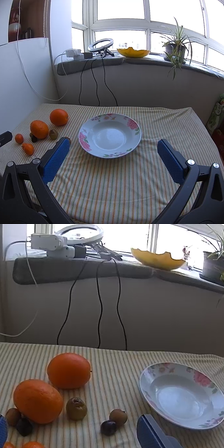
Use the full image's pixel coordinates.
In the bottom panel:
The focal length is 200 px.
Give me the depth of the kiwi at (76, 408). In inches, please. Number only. 10.9
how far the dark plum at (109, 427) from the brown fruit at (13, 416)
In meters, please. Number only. 0.140
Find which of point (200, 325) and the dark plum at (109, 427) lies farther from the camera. point (200, 325)
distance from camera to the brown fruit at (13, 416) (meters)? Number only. 0.242
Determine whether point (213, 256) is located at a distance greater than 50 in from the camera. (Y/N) N
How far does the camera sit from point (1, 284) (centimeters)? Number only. 54.9
